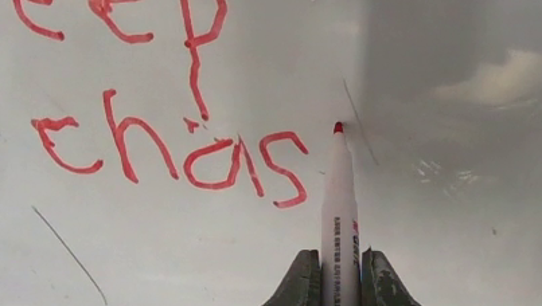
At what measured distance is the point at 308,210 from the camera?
208mm

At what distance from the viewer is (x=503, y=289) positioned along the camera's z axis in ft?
0.670

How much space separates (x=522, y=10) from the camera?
15.4 centimetres

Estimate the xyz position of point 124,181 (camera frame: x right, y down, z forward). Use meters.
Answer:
(-0.053, 0.011, 0.223)

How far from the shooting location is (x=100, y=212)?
23.5cm

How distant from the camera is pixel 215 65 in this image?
18.8 centimetres

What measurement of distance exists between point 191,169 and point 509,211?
112 millimetres

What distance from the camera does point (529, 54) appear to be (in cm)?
15.9

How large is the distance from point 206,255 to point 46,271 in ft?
0.255

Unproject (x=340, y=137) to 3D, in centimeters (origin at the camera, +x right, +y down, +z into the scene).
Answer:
(2.3, -0.5, 18.7)

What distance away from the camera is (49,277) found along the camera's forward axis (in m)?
0.263

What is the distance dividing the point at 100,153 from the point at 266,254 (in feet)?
0.234

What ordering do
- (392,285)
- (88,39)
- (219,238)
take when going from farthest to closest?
(219,238), (88,39), (392,285)

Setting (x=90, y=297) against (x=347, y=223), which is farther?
(x=90, y=297)

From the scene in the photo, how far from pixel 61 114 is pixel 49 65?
0.019m

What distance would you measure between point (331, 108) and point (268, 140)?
1.00 inches

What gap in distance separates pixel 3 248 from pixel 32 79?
90mm

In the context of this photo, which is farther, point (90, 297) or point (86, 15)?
point (90, 297)

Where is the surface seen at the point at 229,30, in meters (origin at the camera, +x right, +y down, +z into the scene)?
(-0.012, -0.037, 0.181)

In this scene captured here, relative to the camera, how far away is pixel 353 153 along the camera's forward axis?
19.1 cm

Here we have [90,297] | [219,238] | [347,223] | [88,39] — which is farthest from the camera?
[90,297]

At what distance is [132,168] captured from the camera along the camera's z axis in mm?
219

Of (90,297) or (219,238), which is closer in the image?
(219,238)
